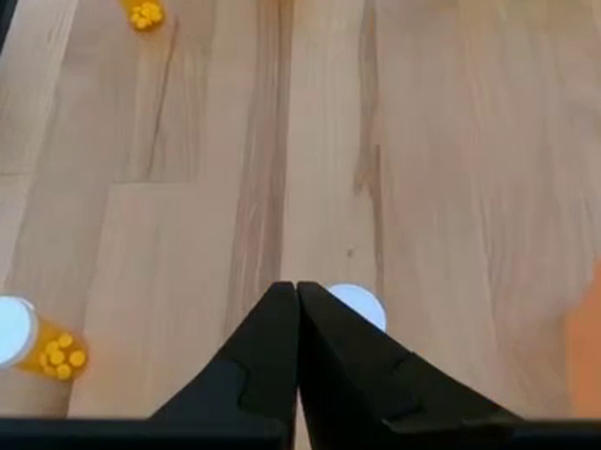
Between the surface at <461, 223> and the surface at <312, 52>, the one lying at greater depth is the surface at <312, 52>.
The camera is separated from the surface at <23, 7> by 34.1 centimetres.
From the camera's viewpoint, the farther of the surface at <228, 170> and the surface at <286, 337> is the surface at <228, 170>.
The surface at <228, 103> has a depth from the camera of 30.4 centimetres.
